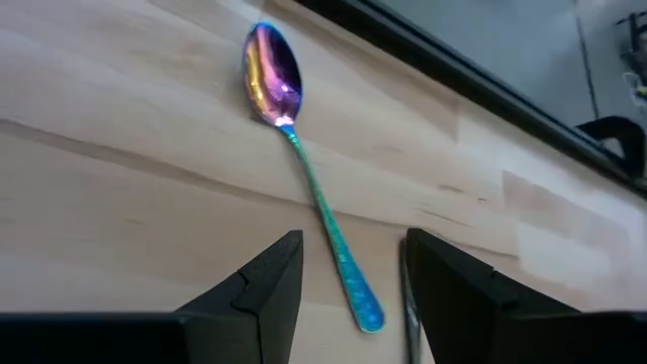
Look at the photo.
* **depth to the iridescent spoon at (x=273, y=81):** 0.175 metres
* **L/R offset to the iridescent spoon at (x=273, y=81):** left 0.039 metres
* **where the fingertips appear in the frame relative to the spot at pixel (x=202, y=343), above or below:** above
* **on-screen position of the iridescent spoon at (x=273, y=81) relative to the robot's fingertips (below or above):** above
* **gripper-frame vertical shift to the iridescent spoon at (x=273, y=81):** up 0.048 metres
